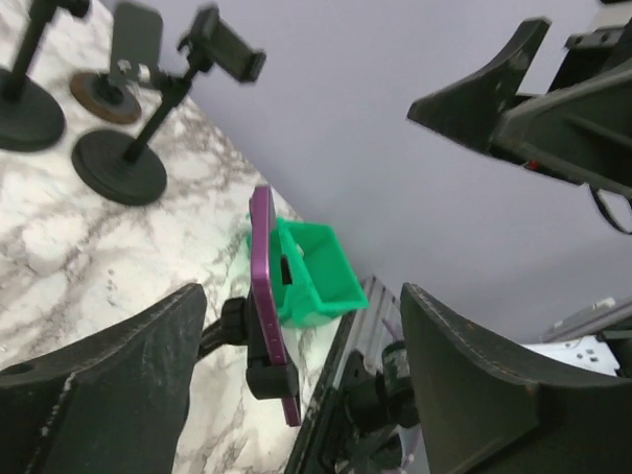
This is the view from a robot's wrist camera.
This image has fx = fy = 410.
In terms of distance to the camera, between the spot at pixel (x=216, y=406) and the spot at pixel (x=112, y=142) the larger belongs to the spot at pixel (x=112, y=142).
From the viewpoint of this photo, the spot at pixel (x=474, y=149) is 303 mm away.
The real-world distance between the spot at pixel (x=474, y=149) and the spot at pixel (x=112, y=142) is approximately 415 mm.
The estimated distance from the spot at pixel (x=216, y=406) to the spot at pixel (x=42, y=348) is 170 mm.
